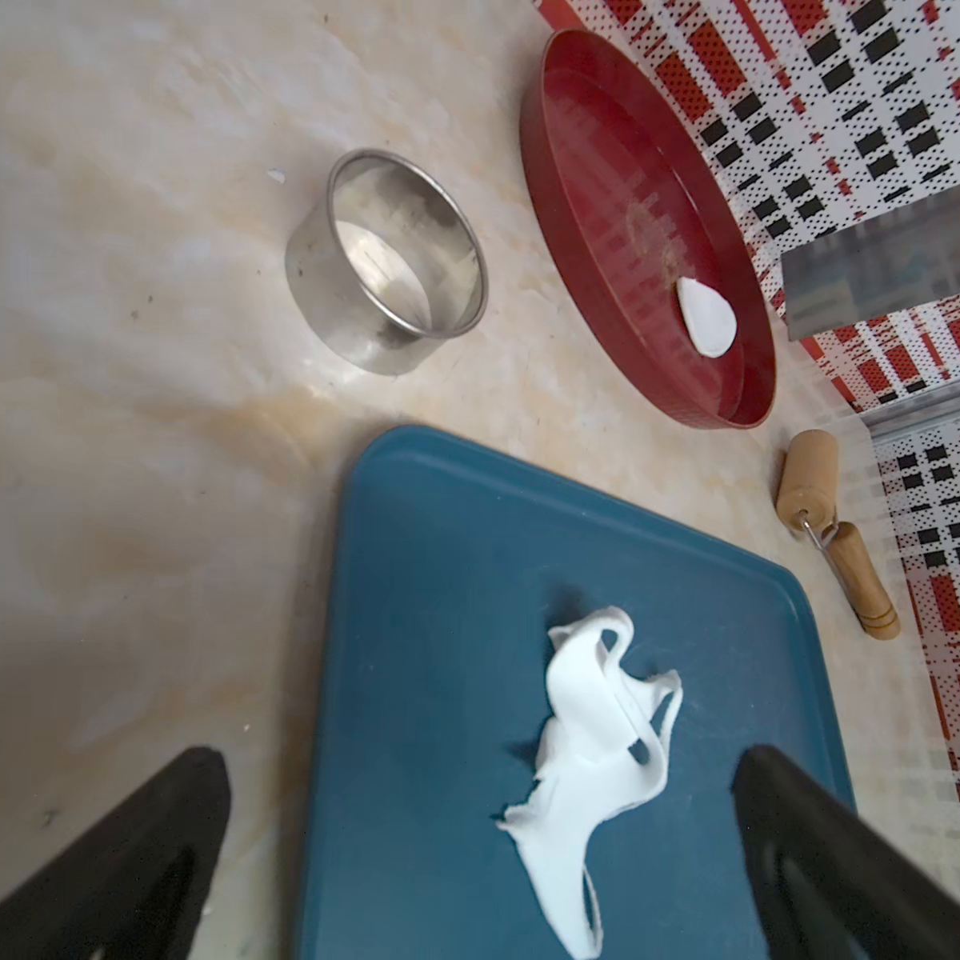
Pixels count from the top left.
The along-axis distance from the fingertips to the dark blue plastic tray seen at <485, 551> works out to 4.5 inches.
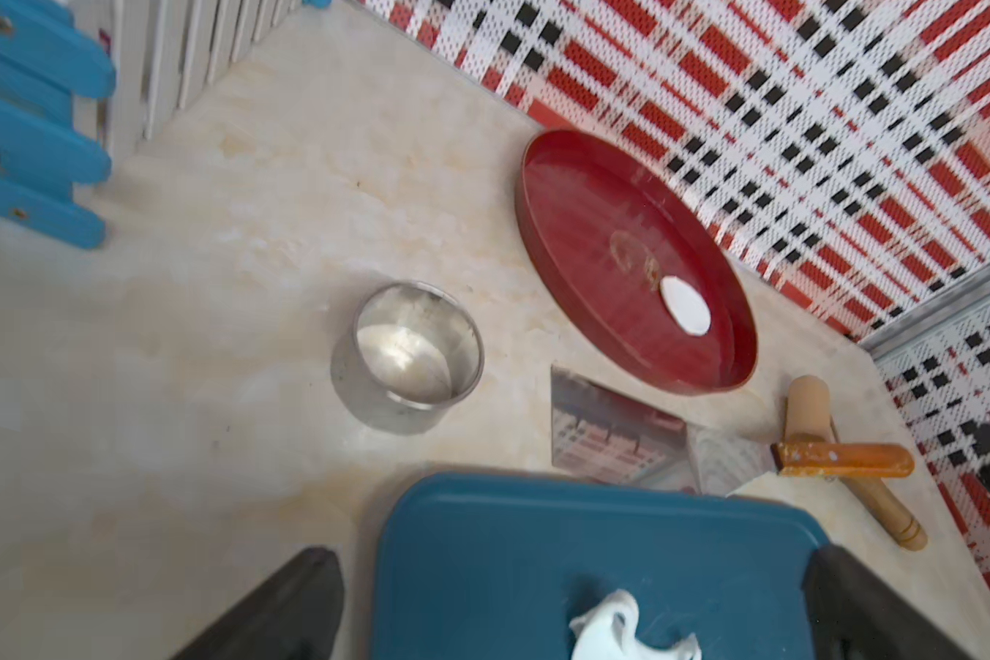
The along-axis distance from the fingertips to the dark blue plastic tray seen at <503, 554> works out to 4.0 inches.
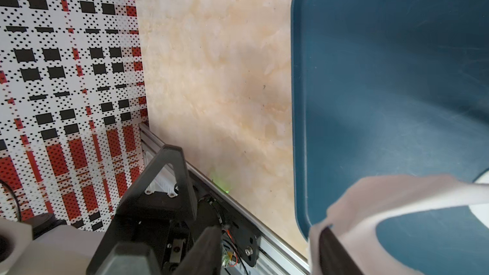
The along-axis distance from the fingertips to the blue tray seen at <433, 17> works out to 3.7 inches.
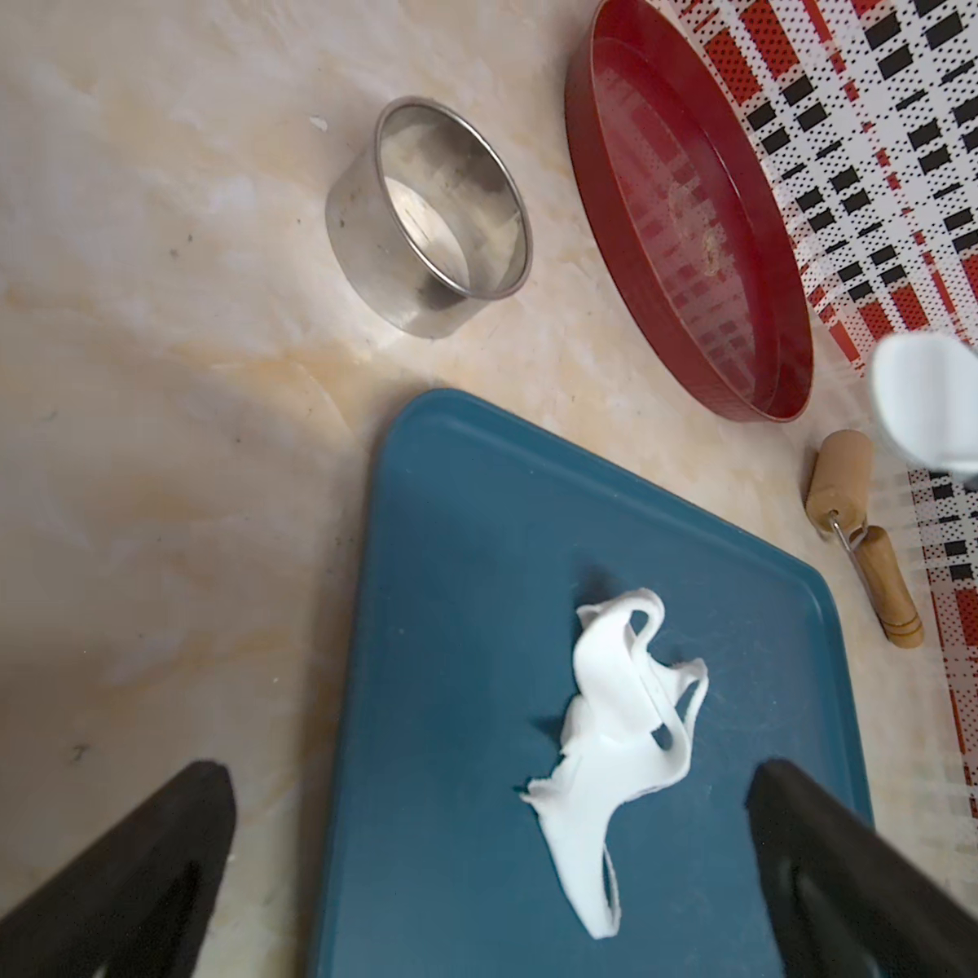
The along-axis distance from the fingertips to the dark blue plastic tray seen at <511, 527> works out to 4.6 inches.
